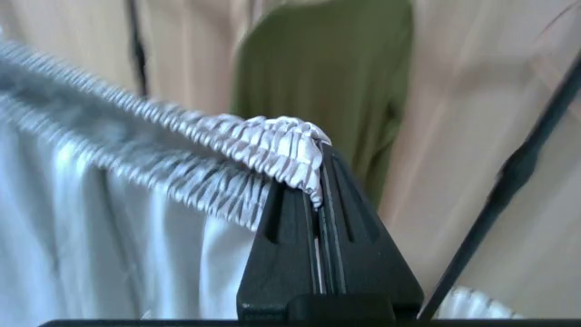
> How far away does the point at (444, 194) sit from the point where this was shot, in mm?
688
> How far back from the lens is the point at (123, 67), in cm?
79.3
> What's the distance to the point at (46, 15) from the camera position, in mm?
792
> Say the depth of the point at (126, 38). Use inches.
29.3
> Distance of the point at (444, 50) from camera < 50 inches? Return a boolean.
True
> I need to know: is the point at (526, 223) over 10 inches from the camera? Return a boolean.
True
